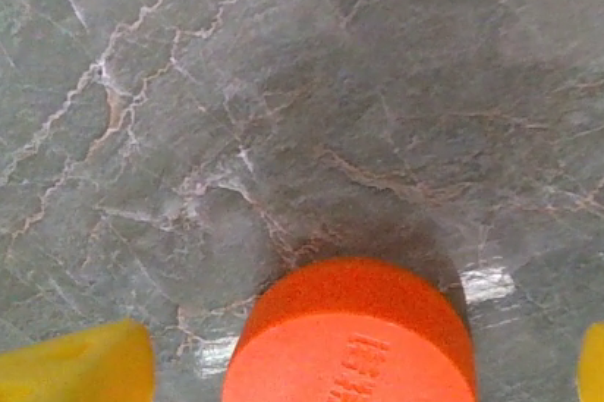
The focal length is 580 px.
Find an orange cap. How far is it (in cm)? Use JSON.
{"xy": [349, 395], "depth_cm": 10.8}
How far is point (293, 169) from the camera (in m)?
0.115
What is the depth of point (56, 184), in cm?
12.2
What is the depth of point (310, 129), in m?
0.112
